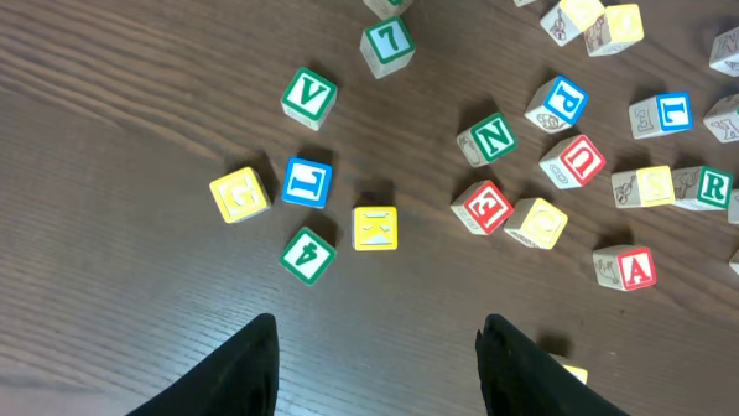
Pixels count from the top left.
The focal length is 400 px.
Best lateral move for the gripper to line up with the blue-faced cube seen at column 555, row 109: right.
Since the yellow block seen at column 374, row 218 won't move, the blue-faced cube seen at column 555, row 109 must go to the left in the image to meet it.
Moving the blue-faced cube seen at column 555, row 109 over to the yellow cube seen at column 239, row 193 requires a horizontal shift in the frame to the left.
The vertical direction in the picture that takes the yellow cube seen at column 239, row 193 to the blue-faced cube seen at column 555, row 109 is up.
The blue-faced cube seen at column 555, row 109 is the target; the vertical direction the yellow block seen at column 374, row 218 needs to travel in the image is up.
